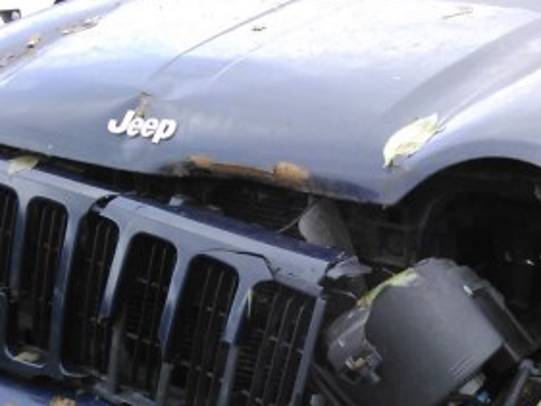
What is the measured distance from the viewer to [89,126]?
2235 millimetres

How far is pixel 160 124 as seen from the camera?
2.15 metres

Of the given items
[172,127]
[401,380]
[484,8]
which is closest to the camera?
[401,380]

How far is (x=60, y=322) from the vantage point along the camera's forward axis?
6.97ft

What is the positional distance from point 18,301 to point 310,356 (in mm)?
795

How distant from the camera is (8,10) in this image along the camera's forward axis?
1100 cm

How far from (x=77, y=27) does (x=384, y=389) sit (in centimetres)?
153

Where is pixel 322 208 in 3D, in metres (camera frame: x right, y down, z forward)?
(0.11, 0.01, 2.07)

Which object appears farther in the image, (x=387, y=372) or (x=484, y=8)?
(x=484, y=8)

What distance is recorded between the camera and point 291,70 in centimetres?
219

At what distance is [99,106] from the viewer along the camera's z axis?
2.27m

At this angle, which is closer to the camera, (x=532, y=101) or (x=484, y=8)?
(x=532, y=101)

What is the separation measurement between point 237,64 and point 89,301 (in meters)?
0.61

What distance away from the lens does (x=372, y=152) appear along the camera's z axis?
191cm

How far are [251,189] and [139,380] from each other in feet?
1.56

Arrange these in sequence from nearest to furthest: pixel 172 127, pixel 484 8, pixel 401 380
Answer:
pixel 401 380 → pixel 172 127 → pixel 484 8

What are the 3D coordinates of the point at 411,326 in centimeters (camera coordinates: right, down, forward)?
(25, 22, 177)

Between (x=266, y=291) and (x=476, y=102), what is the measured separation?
1.85 ft

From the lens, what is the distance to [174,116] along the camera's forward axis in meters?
2.14

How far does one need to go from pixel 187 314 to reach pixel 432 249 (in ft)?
1.68

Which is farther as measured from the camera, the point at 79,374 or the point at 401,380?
the point at 79,374

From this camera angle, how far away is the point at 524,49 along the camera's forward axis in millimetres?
2222

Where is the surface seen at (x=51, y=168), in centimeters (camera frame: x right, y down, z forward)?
(-50, -8, 230)
